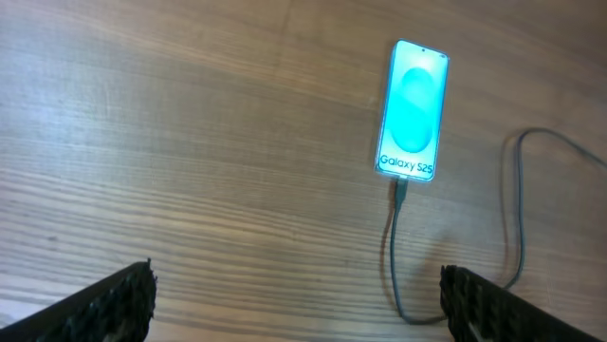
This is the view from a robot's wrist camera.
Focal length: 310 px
Query: I need to line up with the phone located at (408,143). How far sideways?
Result: Around 112 millimetres to the right.
Query: Give me the depth of the phone.
Result: About 330 millimetres.
